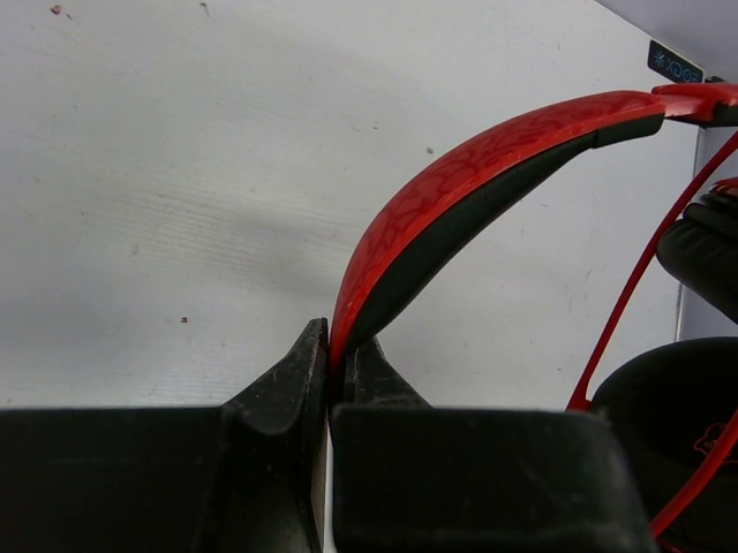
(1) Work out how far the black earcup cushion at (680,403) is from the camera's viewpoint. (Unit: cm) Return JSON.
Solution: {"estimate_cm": 15.0}
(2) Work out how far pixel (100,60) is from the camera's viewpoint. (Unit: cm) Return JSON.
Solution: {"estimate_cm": 29.2}
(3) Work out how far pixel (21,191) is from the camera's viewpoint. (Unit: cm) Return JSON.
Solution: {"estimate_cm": 27.7}
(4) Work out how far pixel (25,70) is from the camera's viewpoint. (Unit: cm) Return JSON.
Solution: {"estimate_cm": 27.5}
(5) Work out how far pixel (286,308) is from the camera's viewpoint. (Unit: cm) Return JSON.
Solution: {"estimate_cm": 35.0}
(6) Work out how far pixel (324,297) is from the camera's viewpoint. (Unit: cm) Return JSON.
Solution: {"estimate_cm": 36.3}
